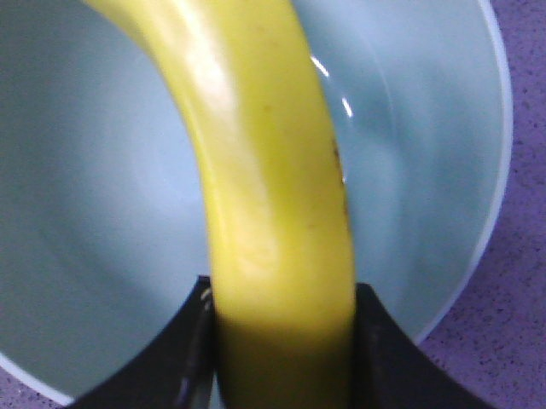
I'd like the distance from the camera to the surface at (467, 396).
68 mm or so.
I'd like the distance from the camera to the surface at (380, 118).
198 mm or so.
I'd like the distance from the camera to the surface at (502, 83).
141 mm or so.
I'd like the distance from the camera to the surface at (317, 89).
90 mm or so.
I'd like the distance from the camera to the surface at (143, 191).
207 mm or so.
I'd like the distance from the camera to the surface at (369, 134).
205 mm or so.
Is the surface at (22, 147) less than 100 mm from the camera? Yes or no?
no
